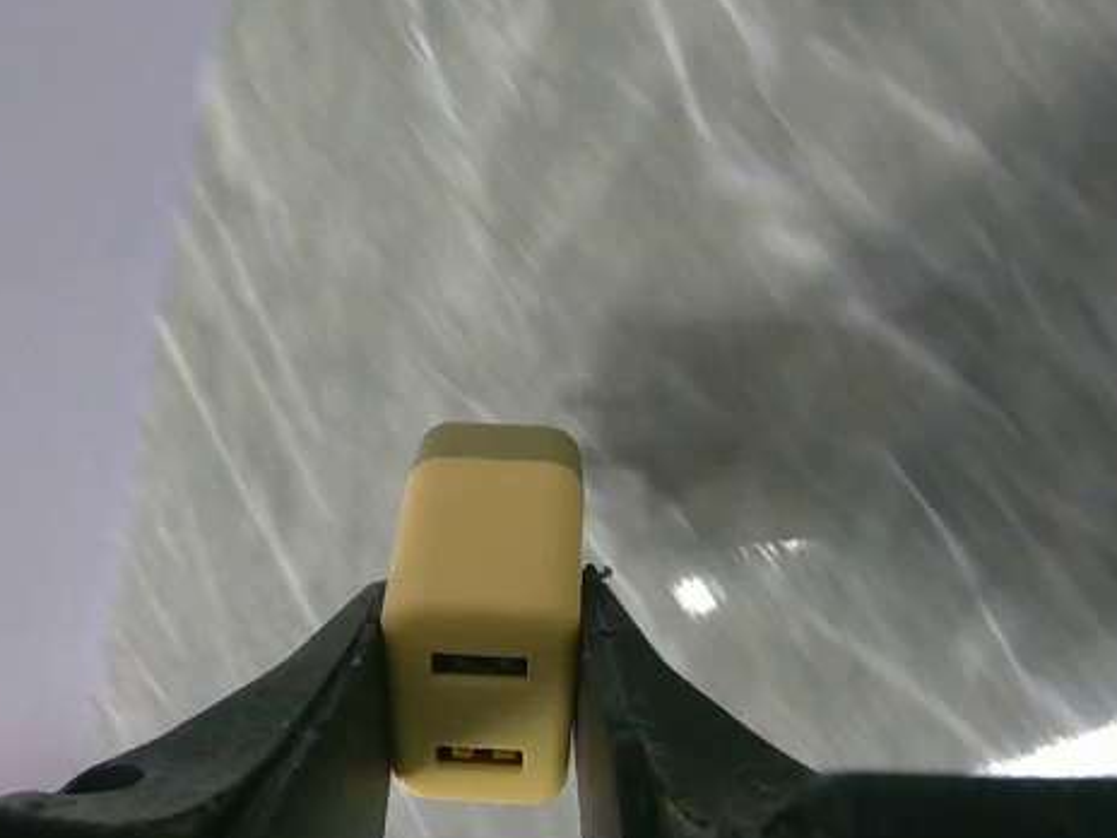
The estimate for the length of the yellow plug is 55mm.
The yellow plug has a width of 26mm.
